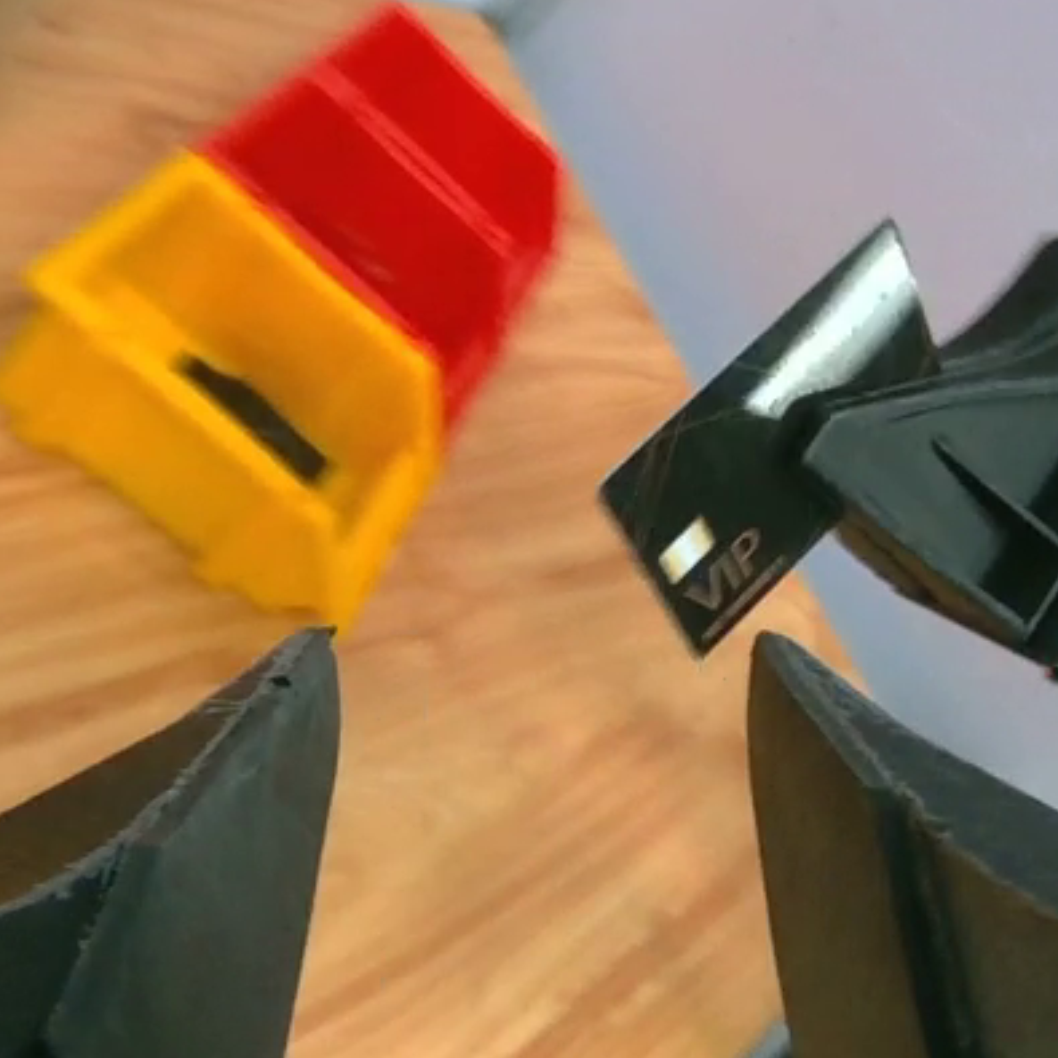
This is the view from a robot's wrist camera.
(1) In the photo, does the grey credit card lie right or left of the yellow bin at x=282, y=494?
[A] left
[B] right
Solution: B
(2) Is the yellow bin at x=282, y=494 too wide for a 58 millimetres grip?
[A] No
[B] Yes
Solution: B
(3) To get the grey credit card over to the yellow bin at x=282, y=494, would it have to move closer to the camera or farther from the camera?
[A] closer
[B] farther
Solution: B
